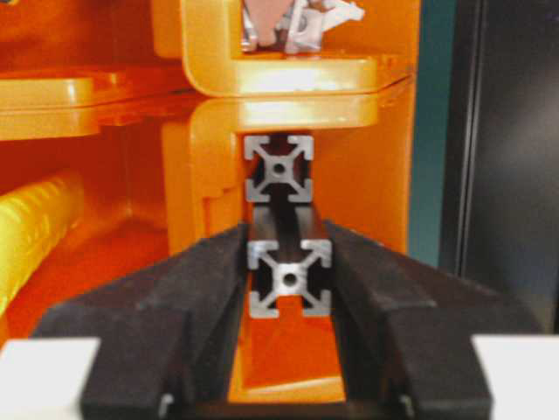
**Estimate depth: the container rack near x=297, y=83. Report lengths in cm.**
about 15.8 centimetres

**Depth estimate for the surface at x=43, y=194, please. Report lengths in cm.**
about 22.7 centimetres

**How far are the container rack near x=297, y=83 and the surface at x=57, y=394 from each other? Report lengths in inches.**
about 4.5 inches

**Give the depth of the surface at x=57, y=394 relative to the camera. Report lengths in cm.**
about 6.5 centimetres

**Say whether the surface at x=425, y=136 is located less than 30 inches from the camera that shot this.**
yes

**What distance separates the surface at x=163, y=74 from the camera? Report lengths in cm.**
about 25.0 centimetres

